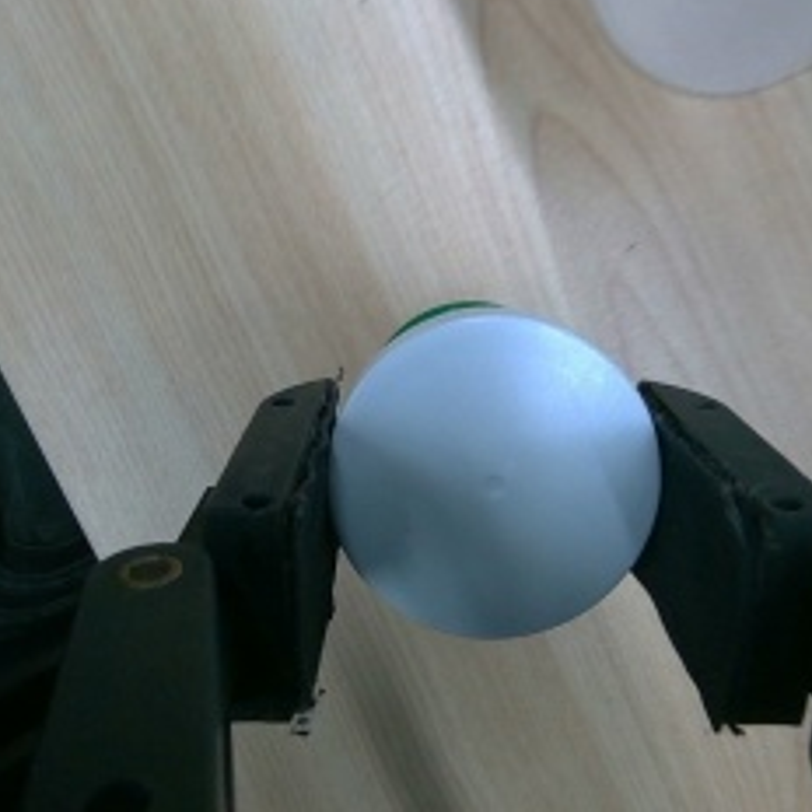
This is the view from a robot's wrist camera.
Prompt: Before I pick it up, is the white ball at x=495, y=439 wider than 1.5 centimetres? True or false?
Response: True

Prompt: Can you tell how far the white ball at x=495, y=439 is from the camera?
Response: I'd say 86 millimetres.

